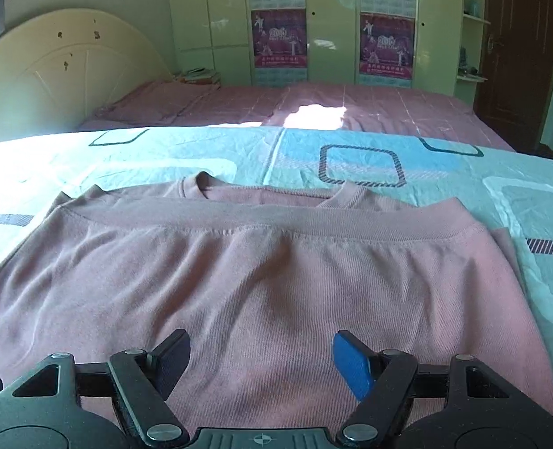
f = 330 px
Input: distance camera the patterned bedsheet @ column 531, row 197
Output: Around 34.9 centimetres.
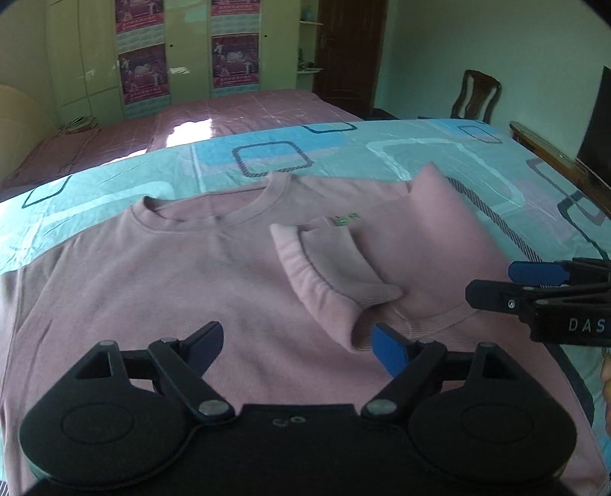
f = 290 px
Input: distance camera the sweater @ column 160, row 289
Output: Around 22.1 centimetres.
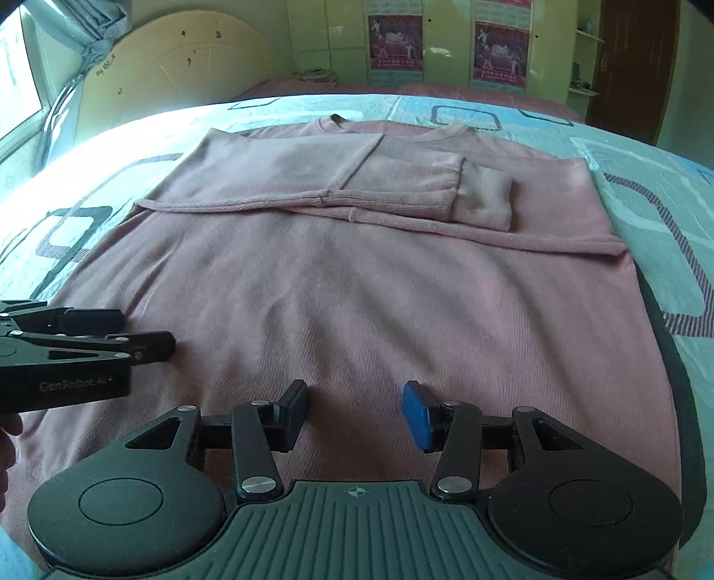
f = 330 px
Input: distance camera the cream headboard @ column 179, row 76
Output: Around 110.8 centimetres.
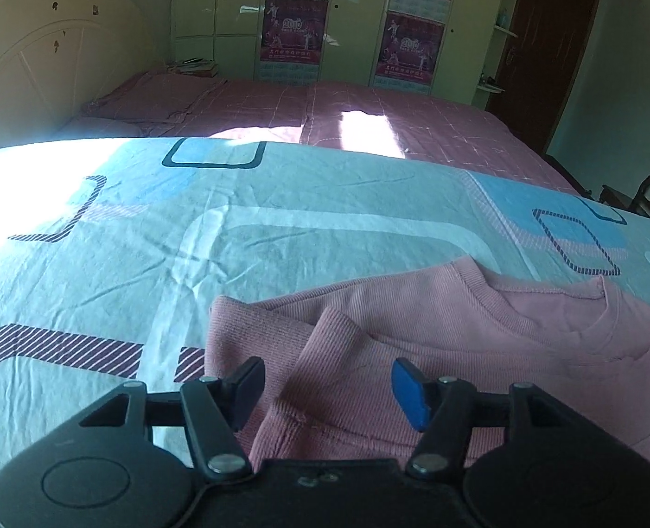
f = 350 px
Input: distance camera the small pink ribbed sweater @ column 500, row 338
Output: Around 20.8 centimetres.
